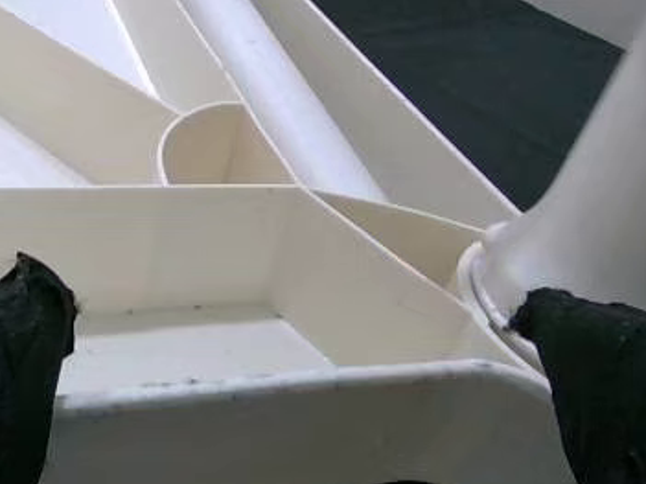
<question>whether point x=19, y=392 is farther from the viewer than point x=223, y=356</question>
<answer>No.</answer>
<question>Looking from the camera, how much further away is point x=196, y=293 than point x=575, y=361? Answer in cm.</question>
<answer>~9.0 cm.</answer>
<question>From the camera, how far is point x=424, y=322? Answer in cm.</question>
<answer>~17.7 cm.</answer>
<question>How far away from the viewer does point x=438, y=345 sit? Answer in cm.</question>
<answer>~17.5 cm.</answer>
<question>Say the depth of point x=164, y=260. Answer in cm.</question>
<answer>~18.1 cm.</answer>
